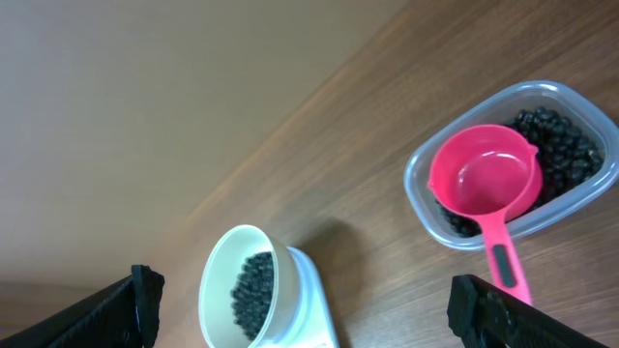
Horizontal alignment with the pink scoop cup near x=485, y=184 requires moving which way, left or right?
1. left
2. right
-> 2.
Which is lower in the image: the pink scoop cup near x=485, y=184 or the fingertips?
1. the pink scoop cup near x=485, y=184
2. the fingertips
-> 2.
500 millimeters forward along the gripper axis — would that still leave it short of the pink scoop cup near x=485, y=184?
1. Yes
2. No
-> 2.
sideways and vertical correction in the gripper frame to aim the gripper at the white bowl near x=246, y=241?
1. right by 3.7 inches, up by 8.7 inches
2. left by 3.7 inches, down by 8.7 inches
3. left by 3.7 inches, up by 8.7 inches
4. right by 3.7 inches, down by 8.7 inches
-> 2.
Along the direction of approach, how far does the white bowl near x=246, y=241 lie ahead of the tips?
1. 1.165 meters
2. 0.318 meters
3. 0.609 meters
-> 2.
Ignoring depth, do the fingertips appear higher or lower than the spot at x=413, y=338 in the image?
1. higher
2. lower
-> 1.
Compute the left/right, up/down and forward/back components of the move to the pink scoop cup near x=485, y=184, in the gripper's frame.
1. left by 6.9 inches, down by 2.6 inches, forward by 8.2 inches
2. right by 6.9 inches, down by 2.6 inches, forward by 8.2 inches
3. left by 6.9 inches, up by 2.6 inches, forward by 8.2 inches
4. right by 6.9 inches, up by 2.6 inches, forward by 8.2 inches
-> 2.
